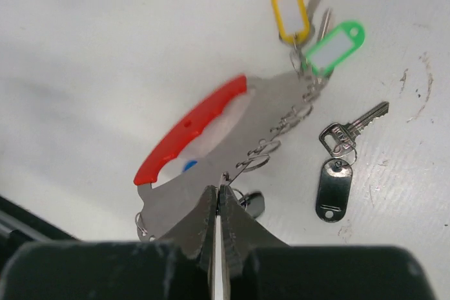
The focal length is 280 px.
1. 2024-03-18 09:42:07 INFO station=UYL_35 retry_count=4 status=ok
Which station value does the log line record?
UYL_35
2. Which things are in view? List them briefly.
Keys, coloured tags, metal rings, red-handled metal piece, gripper jaws
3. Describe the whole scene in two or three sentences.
A gripper with dark jaws reaches over a pale, scuffed surface towards a flat grey metal piece with a red handle. Rings run along the metal piece's edge, with yellow, green and dark tags near it. A separate key with a dark tag lies to the right.
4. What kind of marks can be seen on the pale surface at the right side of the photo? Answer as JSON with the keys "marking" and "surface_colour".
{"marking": "scuffs or stains", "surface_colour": "white"}
